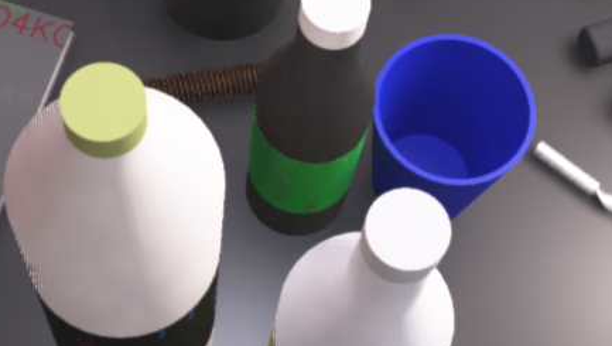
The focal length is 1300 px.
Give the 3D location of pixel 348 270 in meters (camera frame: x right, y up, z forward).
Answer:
(0.016, -0.037, 0.499)

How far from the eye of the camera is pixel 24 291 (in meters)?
0.743

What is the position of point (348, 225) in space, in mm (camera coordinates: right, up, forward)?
(25, -31, 774)

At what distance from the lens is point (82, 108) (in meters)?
0.450

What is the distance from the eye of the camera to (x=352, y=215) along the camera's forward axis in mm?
776

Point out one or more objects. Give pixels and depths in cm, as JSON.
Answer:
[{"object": "cup", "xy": [448, 120], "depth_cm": 77.5}]

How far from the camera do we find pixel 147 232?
1.623ft

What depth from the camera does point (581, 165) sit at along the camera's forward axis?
801 mm

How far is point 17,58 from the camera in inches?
30.65

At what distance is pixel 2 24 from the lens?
0.786 metres

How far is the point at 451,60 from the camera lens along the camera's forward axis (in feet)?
2.372
